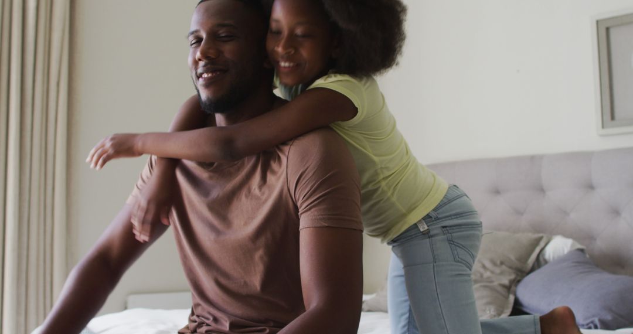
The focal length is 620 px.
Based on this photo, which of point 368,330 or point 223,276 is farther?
point 368,330

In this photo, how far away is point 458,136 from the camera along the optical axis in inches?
129

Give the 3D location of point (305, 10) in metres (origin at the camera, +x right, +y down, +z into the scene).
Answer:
(-0.03, -0.35, 1.37)

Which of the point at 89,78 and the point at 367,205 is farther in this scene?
the point at 89,78

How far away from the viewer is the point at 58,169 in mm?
2838

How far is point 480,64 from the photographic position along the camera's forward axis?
3.17m

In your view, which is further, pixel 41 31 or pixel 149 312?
pixel 41 31

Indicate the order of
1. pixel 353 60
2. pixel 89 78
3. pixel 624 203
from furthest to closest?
1. pixel 89 78
2. pixel 624 203
3. pixel 353 60

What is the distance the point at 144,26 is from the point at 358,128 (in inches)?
86.8

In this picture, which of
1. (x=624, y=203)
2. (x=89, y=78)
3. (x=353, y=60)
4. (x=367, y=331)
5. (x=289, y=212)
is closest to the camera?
(x=289, y=212)

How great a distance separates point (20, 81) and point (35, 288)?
917 millimetres

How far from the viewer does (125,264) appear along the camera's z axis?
1.34 m

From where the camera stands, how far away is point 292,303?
1.17m

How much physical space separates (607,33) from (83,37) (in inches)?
95.2

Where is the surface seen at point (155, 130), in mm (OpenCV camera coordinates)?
(-839, -191, 3232)

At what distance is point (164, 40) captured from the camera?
10.7ft

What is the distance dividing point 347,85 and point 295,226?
330 mm

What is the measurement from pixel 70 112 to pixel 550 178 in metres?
2.25

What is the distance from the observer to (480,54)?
3176 millimetres

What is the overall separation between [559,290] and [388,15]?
1284mm

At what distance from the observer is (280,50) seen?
52.7 inches

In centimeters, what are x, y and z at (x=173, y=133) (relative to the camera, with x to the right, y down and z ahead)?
(-30, -7, 128)

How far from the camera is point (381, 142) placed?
1387 mm
